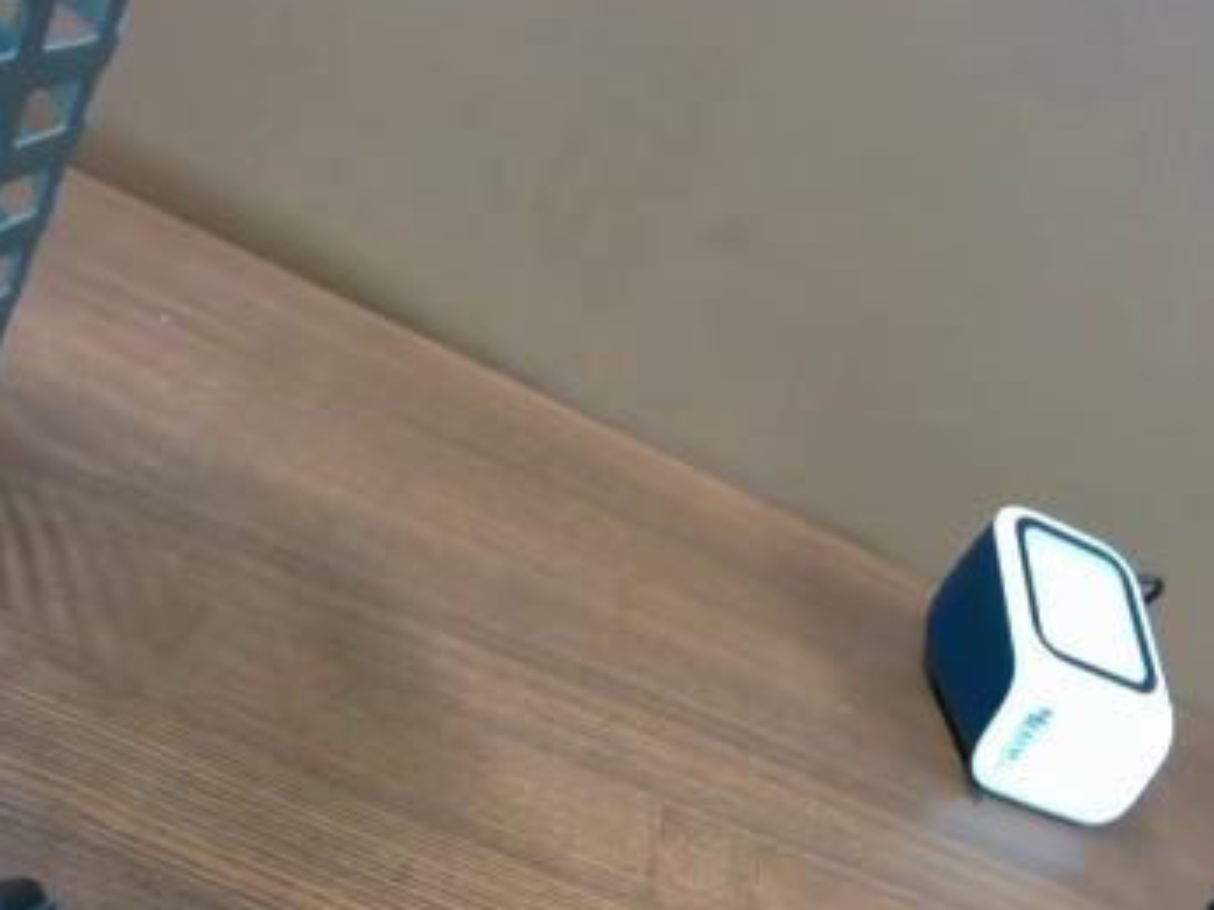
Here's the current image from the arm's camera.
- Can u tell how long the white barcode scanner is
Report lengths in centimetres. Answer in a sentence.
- In the real world, the longest dimension of the white barcode scanner is about 14.5 centimetres.
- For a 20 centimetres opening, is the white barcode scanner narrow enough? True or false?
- true
